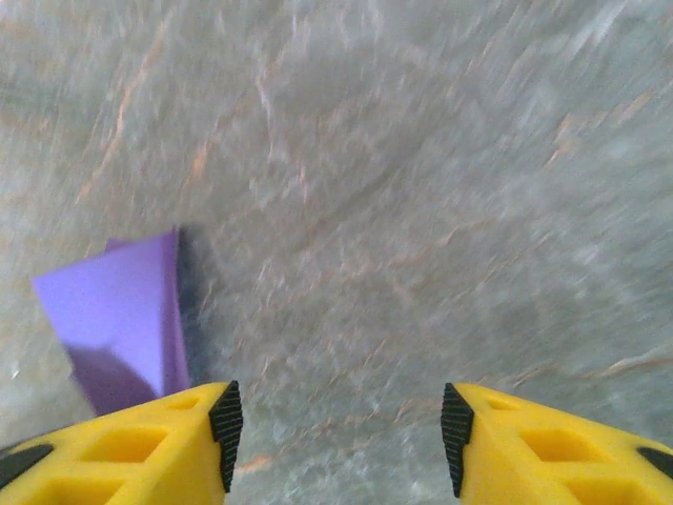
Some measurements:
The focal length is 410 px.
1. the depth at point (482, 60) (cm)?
The depth is 14 centimeters.
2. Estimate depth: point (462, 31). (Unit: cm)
I'd say 15 centimeters.
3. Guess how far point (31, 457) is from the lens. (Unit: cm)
Close to 6 centimeters.
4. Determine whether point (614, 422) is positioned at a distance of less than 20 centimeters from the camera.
yes
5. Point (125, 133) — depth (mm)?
Close to 300 millimeters.
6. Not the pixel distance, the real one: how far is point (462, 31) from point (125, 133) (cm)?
My estimate is 25 centimeters.
